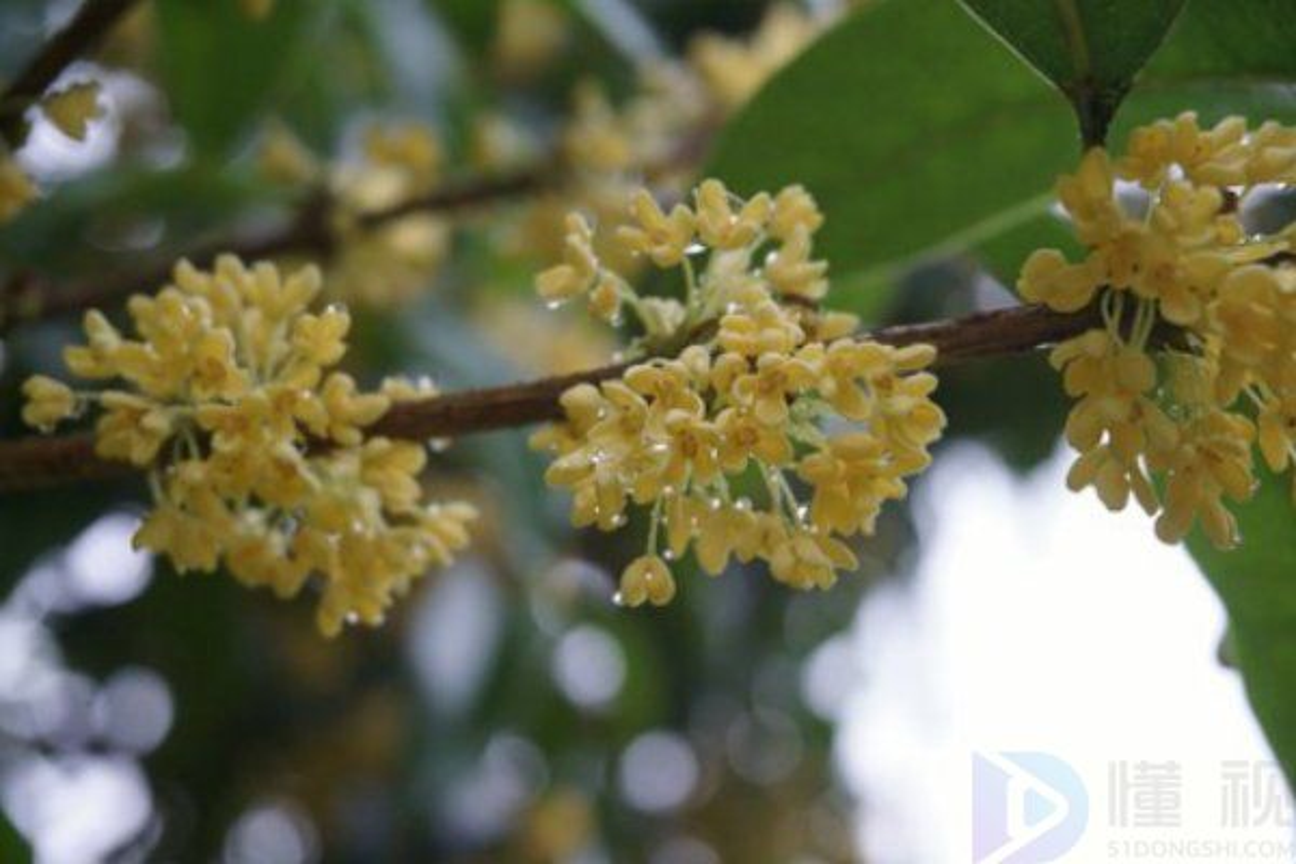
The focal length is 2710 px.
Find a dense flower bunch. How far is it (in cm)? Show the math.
Location: (258, 439)
Edges: (89, 314), (413, 577)
Span in pixels = √((413 − 89)² + (577 − 314)²) = 417 px
Physical span ≈ 3.4 cm
Distance = focal length × physical span / span in pixels = 2710 × 3.4 / 417 = 22.1 cm
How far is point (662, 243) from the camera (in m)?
0.219
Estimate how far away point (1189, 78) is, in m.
0.239
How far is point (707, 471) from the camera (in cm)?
20.5
